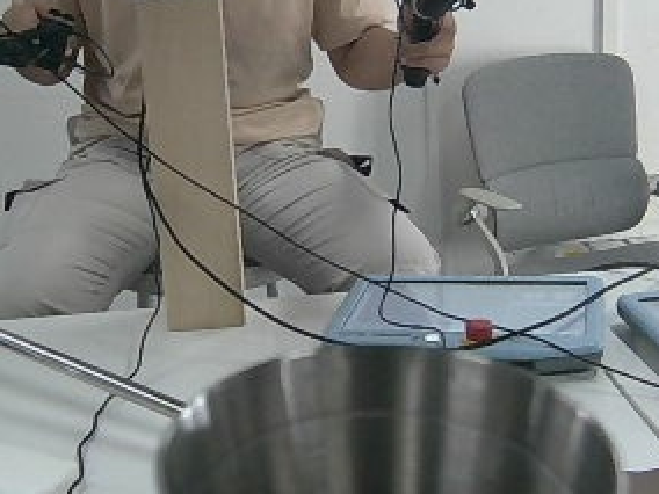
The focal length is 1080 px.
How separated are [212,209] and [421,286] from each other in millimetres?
262

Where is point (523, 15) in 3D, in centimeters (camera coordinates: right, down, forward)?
(46.0, -55.2, 256.8)

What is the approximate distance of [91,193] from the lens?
155.9cm

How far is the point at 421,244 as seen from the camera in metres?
1.48

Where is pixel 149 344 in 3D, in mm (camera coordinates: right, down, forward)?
(-209, 113, 1249)

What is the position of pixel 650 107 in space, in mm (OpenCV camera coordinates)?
(788, -343, 2669)

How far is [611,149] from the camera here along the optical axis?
8.293ft

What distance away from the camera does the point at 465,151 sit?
2644 mm

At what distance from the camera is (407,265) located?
4.721ft

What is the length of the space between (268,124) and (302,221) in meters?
0.24

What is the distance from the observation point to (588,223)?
246.6 centimetres

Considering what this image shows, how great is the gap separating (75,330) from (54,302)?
0.13 m

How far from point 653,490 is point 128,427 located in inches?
21.44

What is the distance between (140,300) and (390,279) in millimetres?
466

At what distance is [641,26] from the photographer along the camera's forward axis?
2.61 metres

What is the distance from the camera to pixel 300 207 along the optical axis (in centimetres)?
155.3

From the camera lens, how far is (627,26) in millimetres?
2602

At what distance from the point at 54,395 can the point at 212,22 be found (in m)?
0.44
